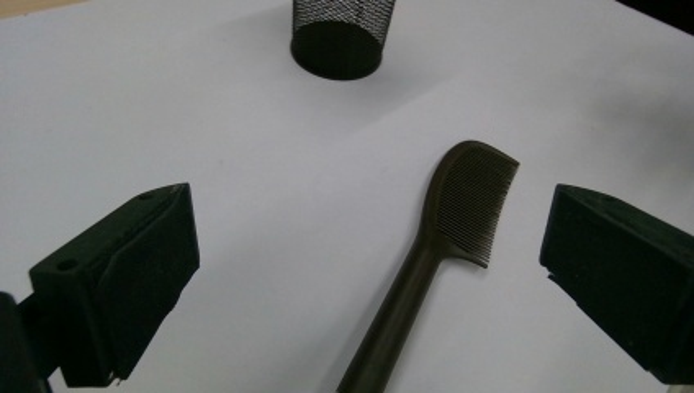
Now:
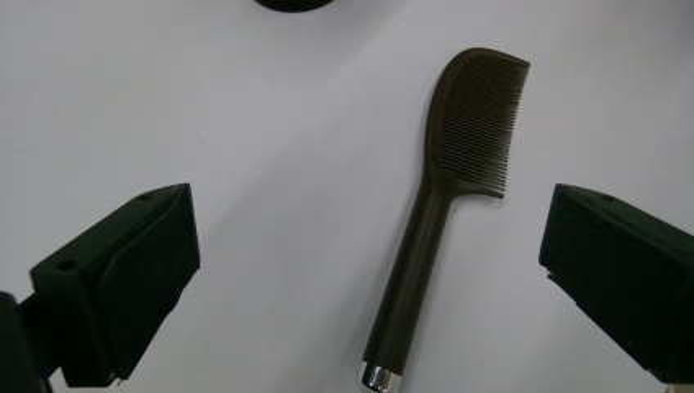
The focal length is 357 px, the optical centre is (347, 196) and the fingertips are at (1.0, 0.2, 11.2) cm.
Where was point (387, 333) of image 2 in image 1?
[366, 366]
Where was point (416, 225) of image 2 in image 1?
[407, 273]
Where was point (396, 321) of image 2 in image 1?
[377, 357]
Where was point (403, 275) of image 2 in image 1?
[389, 315]
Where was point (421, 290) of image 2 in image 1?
[404, 333]
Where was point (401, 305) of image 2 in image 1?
[384, 342]
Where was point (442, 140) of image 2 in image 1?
[439, 207]
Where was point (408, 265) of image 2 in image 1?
[395, 307]
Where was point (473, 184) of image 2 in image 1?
[462, 250]
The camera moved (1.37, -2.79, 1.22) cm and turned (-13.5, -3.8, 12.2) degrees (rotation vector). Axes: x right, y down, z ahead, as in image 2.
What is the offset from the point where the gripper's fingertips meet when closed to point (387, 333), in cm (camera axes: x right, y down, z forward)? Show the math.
Same point in image 1: (366, 366)
Lens distortion: small
With the camera's turn undone = (366, 366) rotated by (13.5, 3.8, -12.2) degrees = (412, 264)
Parallax in y = 264 - 333 = -69 px
Pixels from centre = 264 - 196 = 68 px
Depth = (focal length · move down - pixels from centre · move ahead) / parallax = (357 · (-2.79) - 68 · 1.22) / (-69) = (-996.03 - 82.96) / (-69) = -1078.99 / (-69) = 15.6 cm
Right of the camera = (x - centre x) · depth / focal length = (387 - 347) · 15.6 / 357 = 1.7 cm
Down from the camera = (y - centre y) · depth / focal length = (333 - 196) · 15.6 / 357 = 6.0 cm
From the fingertips = (right, down, depth) - fingertips = (1.7, 6.0, 15.6) - (1.0, 0.2, 11.2) = (0.7, 5.8, 4.4) cm
Between the fingers? no
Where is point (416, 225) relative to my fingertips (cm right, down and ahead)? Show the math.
Same point in image 1: (407, 273)
Lens distortion: small
With the camera's turn undone = (407, 273) rotated by (13.5, 3.8, -12.2) degrees = (436, 172)
Parallax in y = 172 - 225 = -53 px
Pixels from centre = 172 - 196 = -24 px
Depth = (focal length · move down - pixels from centre · move ahead) / parallax = (357 · (-2.79) - (-24) · 1.22) / (-53) = (-996.03 - (-29.28)) / (-53) = -966.75 / (-53) = 18.2 cm
Right of the camera = (x - centre x) · depth / focal length = (416 - 347) · 18.2 / 357 = 3.5 cm
Down from the camera = (y - centre y) · depth / focal length = (225 - 196) · 18.2 / 357 = 1.5 cm
From the fingertips = (right, down, depth) - fingertips = (3.5, 1.5, 18.2) - (1.0, 0.2, 11.2) = (2.5, 1.3, 7.0) cm
Between the fingers? no
